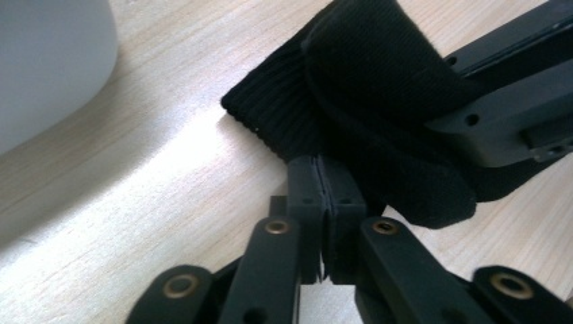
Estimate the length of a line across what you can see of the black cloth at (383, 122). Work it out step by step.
Real size ≈ 7.6 cm
Edge pixels: (291, 38), (475, 207)
Size in the image = √((475 - 291)² + (207 - 38)²) = 250 px
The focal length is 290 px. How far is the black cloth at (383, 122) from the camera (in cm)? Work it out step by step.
Distance from the camera = focal length × real size / size in the image = 290 × 7.6 / 250 = 8.8 cm
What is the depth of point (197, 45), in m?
0.12
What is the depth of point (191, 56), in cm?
11.6
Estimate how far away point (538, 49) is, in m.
0.07
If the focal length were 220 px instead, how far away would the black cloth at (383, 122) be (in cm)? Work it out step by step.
Distance from the camera = focal length × real size / size in the image = 220 × 7.6 / 250 = 6.7 cm
